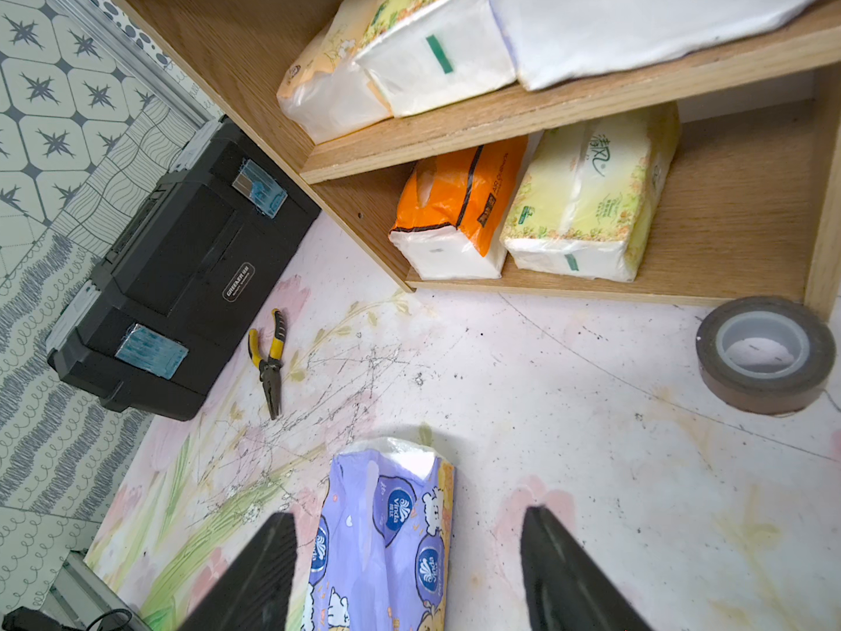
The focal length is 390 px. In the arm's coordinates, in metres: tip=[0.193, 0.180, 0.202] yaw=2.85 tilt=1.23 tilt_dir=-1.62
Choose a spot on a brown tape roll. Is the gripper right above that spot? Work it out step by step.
Brown tape roll: at (772, 389)
Spot straight below the gripper: (598, 602)
Gap right in the image ≈ 0.115 m
Gap up in the image ≈ 0.077 m
Image right, in the arm's axes = (cos(yaw), sin(yaw)) = (cos(2.85), sin(2.85)) = (-0.958, 0.287)
Image up, in the arm's axes = (-sin(yaw), cos(yaw)) = (-0.287, -0.958)
Move = gap right * image right + gap up * image up = 0.115 * (-0.958, 0.287) + 0.077 * (-0.287, -0.958) = (-0.132, -0.041) m
Target = tip + move = (0.193, 0.180) + (-0.132, -0.041) = (0.061, 0.139) m
Length of the move = sqrt((-0.132)^2 + (-0.041)^2) = 0.138 m
Lined up (within 0.02 m)? 0.138 >= 0.02, so no
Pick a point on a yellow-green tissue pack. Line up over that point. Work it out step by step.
Yellow-green tissue pack: at (590, 190)
Spot straight below the gripper: (598, 602)
Gap right in the image ≈ 0.074 m (measured parallel to the ground, though from here the point appears left of the landing spot)
Gap up in the image ≈ 0.211 m
Image right, in the arm's axes = (cos(yaw), sin(yaw)) = (cos(2.85), sin(2.85)) = (-0.958, 0.287)
Image up, in the arm's axes = (-sin(yaw), cos(yaw)) = (-0.287, -0.958)
Move = gap right * image right + gap up * image up = 0.074 * (-0.958, 0.287) + 0.211 * (-0.287, -0.958) = (-0.131, -0.181) m
Target = tip + move = (0.193, 0.180) + (-0.131, -0.181) = (0.062, -0.001) m
Length of the move = sqrt((-0.131)^2 + (-0.181)^2) = 0.223 m
Lined up already (within 0.02 m)? 0.223 >= 0.02, so no
